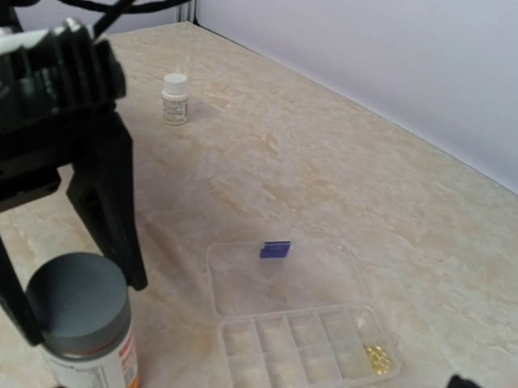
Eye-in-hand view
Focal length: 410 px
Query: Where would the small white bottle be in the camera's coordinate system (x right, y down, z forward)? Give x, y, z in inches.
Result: (-3.8, -4.7, 19.4)
